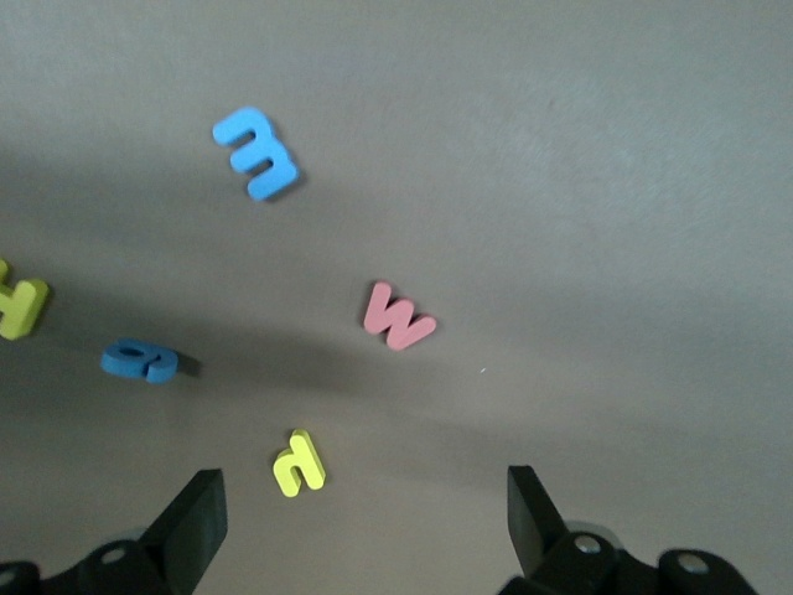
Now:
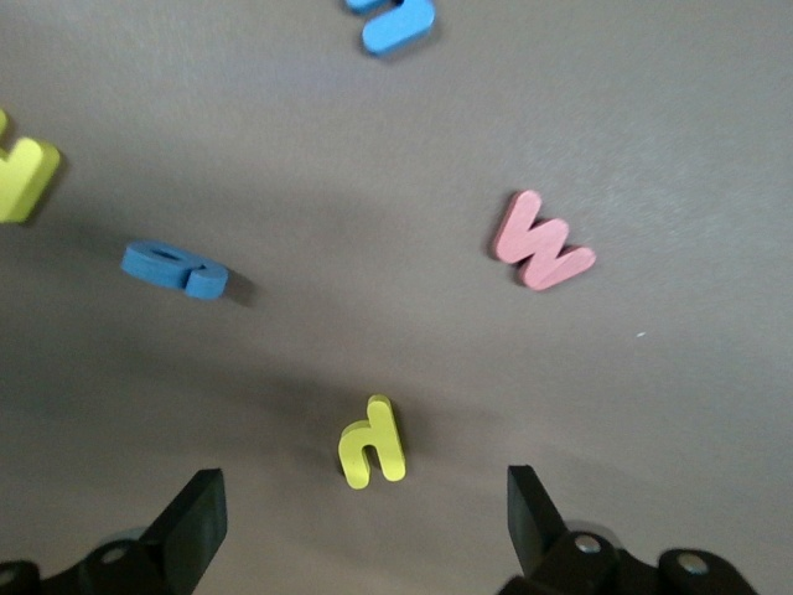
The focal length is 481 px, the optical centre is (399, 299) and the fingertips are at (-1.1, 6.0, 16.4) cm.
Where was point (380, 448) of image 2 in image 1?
[303, 467]
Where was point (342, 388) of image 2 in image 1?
[271, 428]
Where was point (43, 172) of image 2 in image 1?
[38, 300]
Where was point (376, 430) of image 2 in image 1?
[298, 455]
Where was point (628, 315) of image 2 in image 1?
[471, 358]
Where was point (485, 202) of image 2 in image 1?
[353, 290]
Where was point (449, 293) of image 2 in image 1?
[337, 355]
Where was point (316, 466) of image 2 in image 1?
[259, 486]
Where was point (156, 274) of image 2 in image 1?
[126, 370]
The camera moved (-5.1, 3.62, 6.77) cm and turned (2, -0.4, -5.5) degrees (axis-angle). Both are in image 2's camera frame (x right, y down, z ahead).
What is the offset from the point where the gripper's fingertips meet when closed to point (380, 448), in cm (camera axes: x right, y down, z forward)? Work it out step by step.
Same point in image 1: (303, 467)
Lens distortion: small
With the camera's turn undone = (303, 467) rotated by (-2, 0.4, 5.5) degrees = (289, 476)
Parallax in x = 289 - 380 = -91 px
Pixels from centre = 289 - 399 = -110 px
Depth = (focal length · move right - pixels from centre · move ahead) / parallax = (481 · (-5.1) - (-110) · 6.77) / (-91) = (-2453.1 - (-744.7)) / (-91) = -1708.4 / (-91) = 18.8 cm
Right of the camera = (x - centre x) · depth / focal length = (380 - 399) · 18.8 / 481 = -0.7 cm
Down from the camera = (y - centre y) · depth / focal length = (448 - 299) · 18.8 / 481 = 5.8 cm
From the fingertips = (right, down, depth) - fingertips = (-0.7, 5.8, 18.8) - (-1.1, 6.0, 16.4) = (0.4, -0.2, 2.4) cm
Between the fingers? no
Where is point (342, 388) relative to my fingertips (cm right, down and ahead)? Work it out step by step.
Same point in image 1: (271, 428)
Lens distortion: small
With the camera's turn undone = (271, 428) rotated by (-2, 0.4, 5.5) degrees = (261, 433)
Parallax in x = 261 - 342 = -81 px
Pixels from centre = 261 - 399 = -138 px
Depth = (focal length · move right - pixels from centre · move ahead) / parallax = (481 · (-5.1) - (-138) · 6.77) / (-81) = (-2453.1 - (-934.26)) / (-81) = -1518.84 / (-81) = 18.8 cm
Right of the camera = (x - centre x) · depth / focal length = (342 - 399) · 18.8 / 481 = -2.2 cm
Down from the camera = (y - centre y) · depth / focal length = (388 - 299) · 18.8 / 481 = 3.5 cm
From the fingertips = (right, down, depth) - fingertips = (-2.2, 3.5, 18.8) - (-1.1, 6.0, 16.4) = (-1.1, -2.5, 2.4) cm
Between the fingers? no
